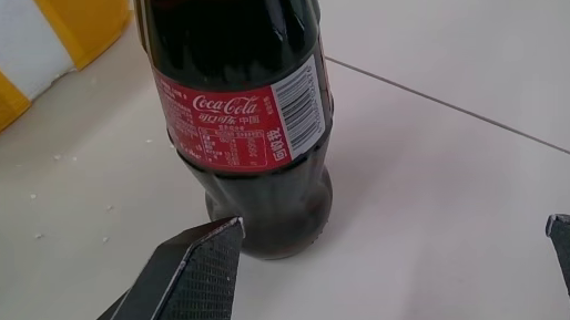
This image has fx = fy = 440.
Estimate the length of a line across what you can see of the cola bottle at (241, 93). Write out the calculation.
Actual size ≈ 4.9 cm
Opposite edges: (162, 105), (328, 81)
Size in pixels = √((328 − 162)² + (105 − 81)²) = 168 px
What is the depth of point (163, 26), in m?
0.105
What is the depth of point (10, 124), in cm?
24.1
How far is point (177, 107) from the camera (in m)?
0.122
